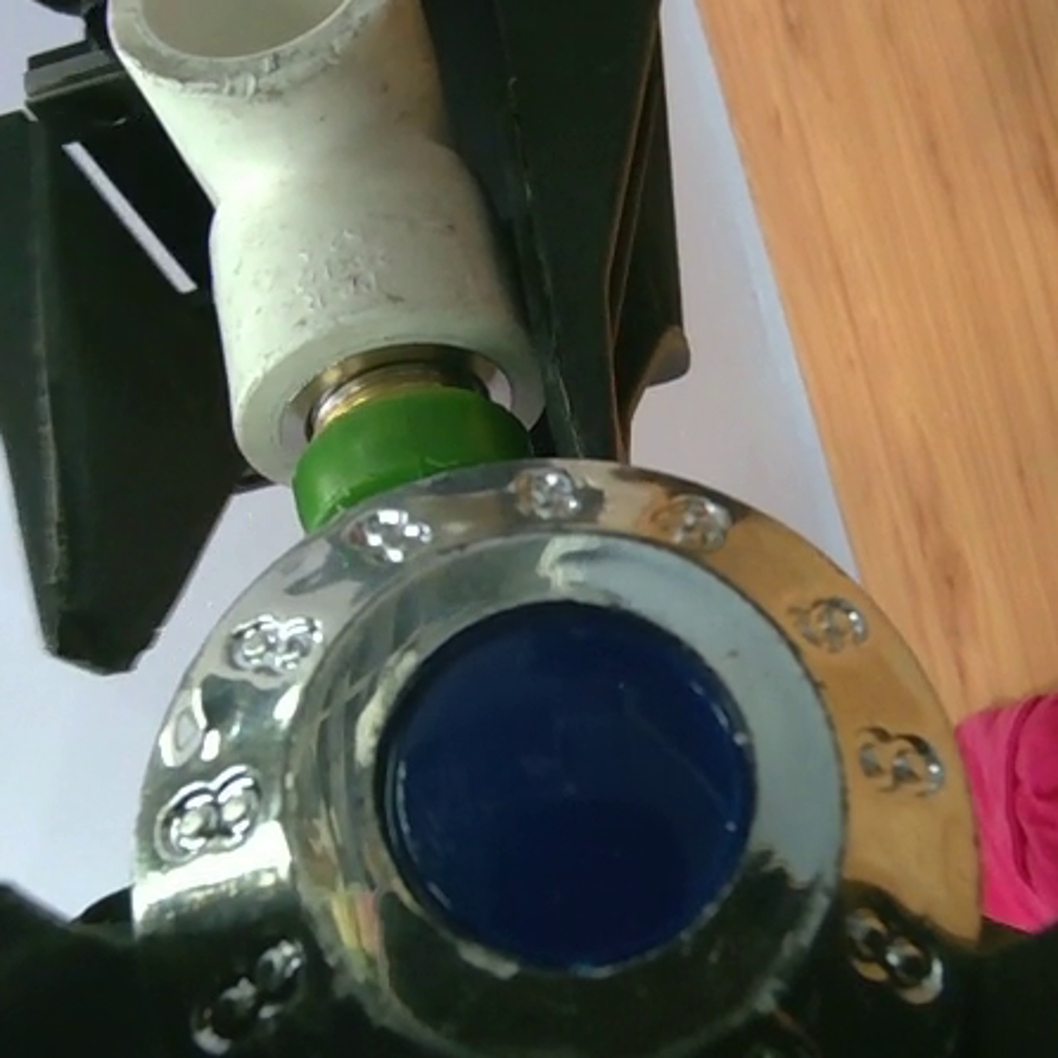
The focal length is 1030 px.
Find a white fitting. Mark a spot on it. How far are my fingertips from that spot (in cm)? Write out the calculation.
Where the fingertips would meet: pixel (549, 708), depth ≈ 14.9 cm
White fitting: pixel (288, 84), depth ≈ 11.1 cm
Forward = object depth − fingertip depth = 11.1 − 14.9 = -3.8 cm
Right of the fingertips ≈ -2.8 cm
Down from the fingertips ≈ -7.3 cm
Total distance = √(forward² + right² + down²) = √((-3.8)² + (-2.8)² + (-7.3)²) = 8.7 cm
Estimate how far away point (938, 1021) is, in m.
0.069
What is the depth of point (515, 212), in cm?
12.0
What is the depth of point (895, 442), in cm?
57.4
